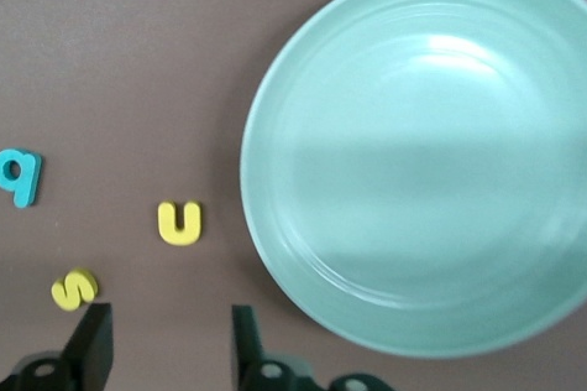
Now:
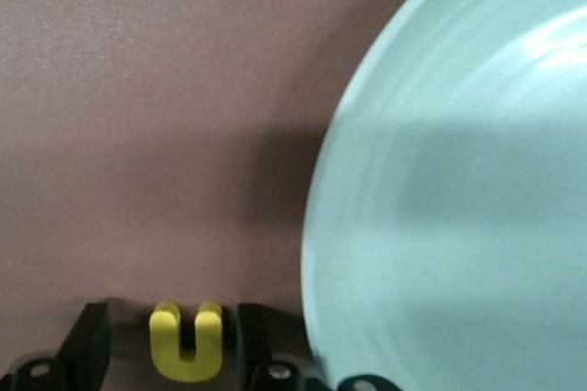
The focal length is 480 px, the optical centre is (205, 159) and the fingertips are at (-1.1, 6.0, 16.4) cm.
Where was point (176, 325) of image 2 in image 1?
[173, 210]
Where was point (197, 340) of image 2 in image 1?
[185, 219]
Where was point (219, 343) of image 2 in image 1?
[198, 221]
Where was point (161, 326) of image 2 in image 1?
[164, 210]
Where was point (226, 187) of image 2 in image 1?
[202, 135]
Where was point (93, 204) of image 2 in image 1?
[125, 144]
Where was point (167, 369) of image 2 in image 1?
[168, 236]
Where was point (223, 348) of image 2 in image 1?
[200, 225]
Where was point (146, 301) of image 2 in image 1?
[156, 198]
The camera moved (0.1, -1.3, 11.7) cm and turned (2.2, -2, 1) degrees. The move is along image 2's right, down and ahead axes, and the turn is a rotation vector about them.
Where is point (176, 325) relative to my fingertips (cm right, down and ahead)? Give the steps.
In image 1: (173, 210)
Lens distortion: small
Corrected for the turn = (173, 210) rotated by (-2.2, 2, -1) degrees = (191, 229)
Parallax in y = 229 − 325 = -96 px
Pixels from centre = 229 − 159 = 70 px
Depth = (focal length × move down − pixels from centre × move ahead) / parallax = (480 × (-1.3) − 70 × 11.7) / (-96) = (-624 − 819) / (-96) = -1443 / (-96) = 15.0 cm
Right of the camera = (x − centre x) × depth / focal length = (176 − 205) × 15.0 / 480 = -0.9 cm
Down from the camera = (y − centre y) × depth / focal length = (325 − 159) × 15.0 / 480 = 5.2 cm
From the fingertips = (right, down, depth) − fingertips = (-0.9, 5.2, 15.0) − (-1.1, 6.0, 16.4) = (0.2, -0.8, -1.4) cm
If I closed now, would that point be between the fingertips? yes
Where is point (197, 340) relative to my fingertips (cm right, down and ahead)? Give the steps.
In image 1: (185, 219)
Lens distortion: small
Corrected for the turn = (185, 219) rotated by (-2.2, 2, -1) degrees = (203, 238)
Parallax in y = 238 − 340 = -102 px
Pixels from centre = 238 − 159 = 79 px
Depth = (focal length × move down − pixels from centre × move ahead) / parallax = (480 × (-1.3) − 79 × 11.7) / (-102) = (-624 − 924.3) / (-102) = -1548.3 / (-102) = 15.2 cm
Right of the camera = (x − centre x) × depth / focal length = (197 − 205) × 15.2 / 480 = -0.3 cm
Down from the camera = (y − centre y) × depth / focal length = (340 − 159) × 15.2 / 480 = 5.7 cm
From the fingertips = (right, down, depth) − fingertips = (-0.3, 5.7, 15.2) − (-1.1, 6.0, 16.4) = (0.8, -0.3, -1.2) cm
If I closed now, would that point be between the fingertips? yes
